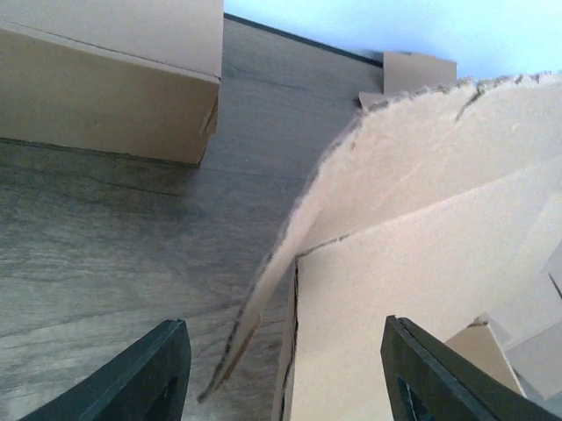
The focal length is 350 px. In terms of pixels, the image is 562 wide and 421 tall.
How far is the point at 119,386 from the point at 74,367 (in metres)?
0.231

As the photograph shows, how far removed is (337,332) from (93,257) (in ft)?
0.704

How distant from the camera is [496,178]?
179 mm

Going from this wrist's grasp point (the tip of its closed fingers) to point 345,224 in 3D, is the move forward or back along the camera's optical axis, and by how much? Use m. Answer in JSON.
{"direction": "forward", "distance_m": 0.023}

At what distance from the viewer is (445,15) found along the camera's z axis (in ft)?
1.677

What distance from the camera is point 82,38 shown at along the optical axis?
8.19 inches

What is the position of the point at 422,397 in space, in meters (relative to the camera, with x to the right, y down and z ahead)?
(0.032, 0.043, 0.080)

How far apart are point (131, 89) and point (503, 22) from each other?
579 millimetres

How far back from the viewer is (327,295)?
0.449ft

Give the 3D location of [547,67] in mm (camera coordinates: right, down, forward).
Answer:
(491, -272, 635)

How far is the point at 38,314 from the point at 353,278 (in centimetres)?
23.8

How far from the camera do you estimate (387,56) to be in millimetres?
524

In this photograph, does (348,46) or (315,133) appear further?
(348,46)

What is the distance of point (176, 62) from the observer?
0.752ft

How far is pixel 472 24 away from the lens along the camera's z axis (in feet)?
1.747

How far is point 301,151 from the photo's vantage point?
41.1 centimetres

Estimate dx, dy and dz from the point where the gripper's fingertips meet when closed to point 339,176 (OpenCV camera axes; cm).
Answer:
(1.5, -4.5, 0.2)

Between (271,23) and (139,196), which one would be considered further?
(271,23)

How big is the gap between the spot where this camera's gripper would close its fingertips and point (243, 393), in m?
0.223

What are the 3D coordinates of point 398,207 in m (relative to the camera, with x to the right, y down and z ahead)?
(0.044, -0.002, 0.133)

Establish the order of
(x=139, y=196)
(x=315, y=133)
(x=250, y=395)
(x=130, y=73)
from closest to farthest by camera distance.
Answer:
(x=130, y=73), (x=250, y=395), (x=139, y=196), (x=315, y=133)

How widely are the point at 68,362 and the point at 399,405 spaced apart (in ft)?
0.816

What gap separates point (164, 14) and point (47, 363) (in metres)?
0.260

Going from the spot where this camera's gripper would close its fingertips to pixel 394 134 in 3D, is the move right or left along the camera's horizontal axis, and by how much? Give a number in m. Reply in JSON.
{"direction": "right", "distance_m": 0.031}

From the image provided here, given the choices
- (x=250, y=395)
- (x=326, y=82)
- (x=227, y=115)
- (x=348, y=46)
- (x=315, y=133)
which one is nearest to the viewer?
(x=250, y=395)

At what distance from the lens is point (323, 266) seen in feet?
0.407

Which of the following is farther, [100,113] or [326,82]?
[326,82]
